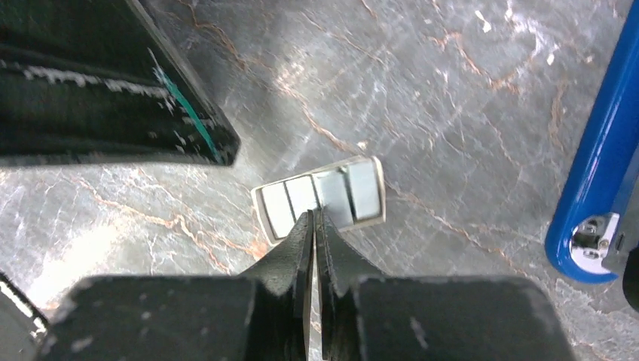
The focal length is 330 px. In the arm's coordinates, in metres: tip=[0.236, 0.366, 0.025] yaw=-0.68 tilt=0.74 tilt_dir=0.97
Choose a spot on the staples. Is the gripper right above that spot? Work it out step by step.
Staples: pixel (320, 197)
Going straight down, the gripper lands at: (317, 209)
Offset right in the picture ≈ 0.002 m
Offset up in the picture ≈ 0.008 m
Picture right, in the arm's axes = (cos(yaw), sin(yaw)) = (cos(-0.68), sin(-0.68)) = (0.778, -0.629)
Picture up, in the arm's axes = (-sin(yaw), cos(yaw)) = (0.629, 0.778)
Move = offset right × picture right + offset up × picture up = 0.002 × (0.778, -0.629) + 0.008 × (0.629, 0.778) = (0.007, 0.005) m
New position = tip + move = (0.236, 0.366) + (0.007, 0.005) = (0.243, 0.371) m
Length of the move = √(0.007² + 0.005²) = 0.009 m
Lined up (within 0.02 m)? 0.009 < 0.02, so yes
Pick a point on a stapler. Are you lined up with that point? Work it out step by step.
Stapler: pixel (595, 173)
Going straight down, the gripper lands at: (317, 209)
Offset right in the picture ≈ 0.122 m
Offset up in the picture ≈ 0.020 m
Picture right, in the arm's axes = (cos(yaw), sin(yaw)) = (cos(-0.68), sin(-0.68)) = (0.778, -0.629)
Picture up, in the arm's axes = (-sin(yaw), cos(yaw)) = (0.629, 0.778)
Move = offset right × picture right + offset up × picture up = 0.122 × (0.778, -0.629) + 0.020 × (0.629, 0.778) = (0.107, -0.061) m
New position = tip + move = (0.236, 0.366) + (0.107, -0.061) = (0.343, 0.305) m
Length of the move = √(0.107² + (-0.061)²) = 0.123 m
Lined up (within 0.02 m)? 0.123 ≥ 0.02, so no
